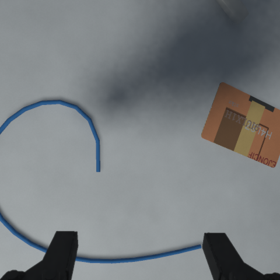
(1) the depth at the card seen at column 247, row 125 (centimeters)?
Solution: About 26.6 cm.
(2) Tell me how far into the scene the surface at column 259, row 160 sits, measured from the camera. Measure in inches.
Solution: The surface at column 259, row 160 sits about 10.7 in away.
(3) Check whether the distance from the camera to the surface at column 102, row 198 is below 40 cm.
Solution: yes
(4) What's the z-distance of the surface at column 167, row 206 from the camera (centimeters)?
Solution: 24.8 cm or so.
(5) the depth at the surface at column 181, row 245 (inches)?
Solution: Depth: 10.0 in.
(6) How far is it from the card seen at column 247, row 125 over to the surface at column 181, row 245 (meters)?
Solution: I get 0.125 m.
